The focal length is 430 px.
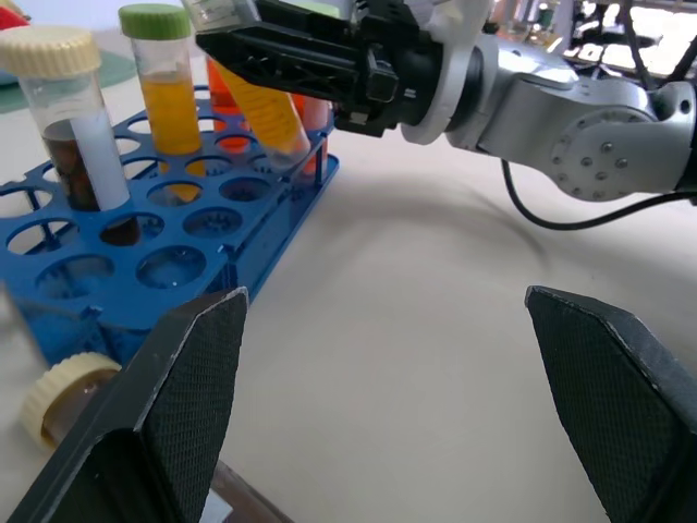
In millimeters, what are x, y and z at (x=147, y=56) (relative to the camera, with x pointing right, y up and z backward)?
(-105, 108, -222)

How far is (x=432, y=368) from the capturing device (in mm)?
199

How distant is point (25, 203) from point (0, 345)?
0.12 metres

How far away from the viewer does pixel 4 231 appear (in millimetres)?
189

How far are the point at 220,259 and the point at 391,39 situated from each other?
13.1 centimetres

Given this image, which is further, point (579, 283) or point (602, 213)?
point (602, 213)

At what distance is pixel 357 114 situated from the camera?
0.23 m

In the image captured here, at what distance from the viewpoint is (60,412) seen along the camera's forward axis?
147 mm

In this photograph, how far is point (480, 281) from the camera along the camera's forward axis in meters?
0.25

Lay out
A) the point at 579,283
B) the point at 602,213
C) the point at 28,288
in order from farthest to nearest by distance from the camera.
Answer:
1. the point at 602,213
2. the point at 579,283
3. the point at 28,288

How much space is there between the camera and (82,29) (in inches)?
6.87

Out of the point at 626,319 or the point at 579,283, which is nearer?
the point at 626,319

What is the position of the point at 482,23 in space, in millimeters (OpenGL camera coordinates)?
(63, 113, -200)

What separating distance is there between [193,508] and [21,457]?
0.431ft

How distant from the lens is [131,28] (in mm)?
213

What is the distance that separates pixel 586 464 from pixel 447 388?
0.11m

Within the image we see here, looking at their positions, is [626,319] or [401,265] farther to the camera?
[401,265]

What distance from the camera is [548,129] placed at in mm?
230

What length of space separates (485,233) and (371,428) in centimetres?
16.8

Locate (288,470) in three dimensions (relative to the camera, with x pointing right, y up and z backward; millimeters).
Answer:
(-23, -76, -157)

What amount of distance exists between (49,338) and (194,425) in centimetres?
15.6

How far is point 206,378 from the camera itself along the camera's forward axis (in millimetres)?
76

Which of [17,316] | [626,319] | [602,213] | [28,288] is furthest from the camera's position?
[602,213]
